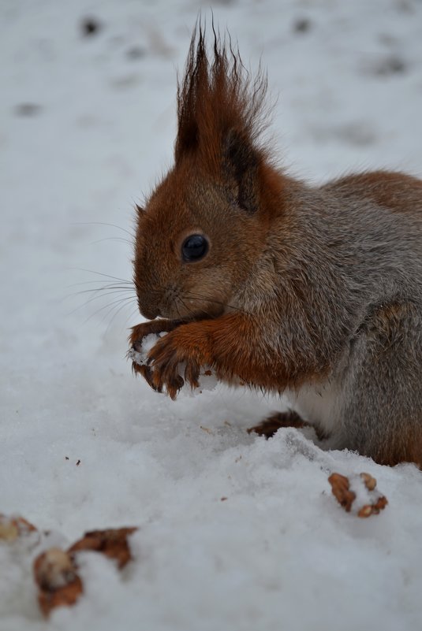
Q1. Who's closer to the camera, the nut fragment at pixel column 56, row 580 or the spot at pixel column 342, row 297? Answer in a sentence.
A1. That's the nut fragment at pixel column 56, row 580.

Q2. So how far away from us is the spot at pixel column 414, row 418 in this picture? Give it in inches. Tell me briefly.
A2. Depth: 16.0 in.

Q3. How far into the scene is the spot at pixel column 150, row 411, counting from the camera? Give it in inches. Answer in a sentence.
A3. It's about 18.1 in away.

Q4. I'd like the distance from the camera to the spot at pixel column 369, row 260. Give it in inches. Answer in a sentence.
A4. It's 17.0 in away.

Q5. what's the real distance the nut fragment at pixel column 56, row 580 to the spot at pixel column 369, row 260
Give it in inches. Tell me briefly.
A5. Somewhere around 8.1 in.

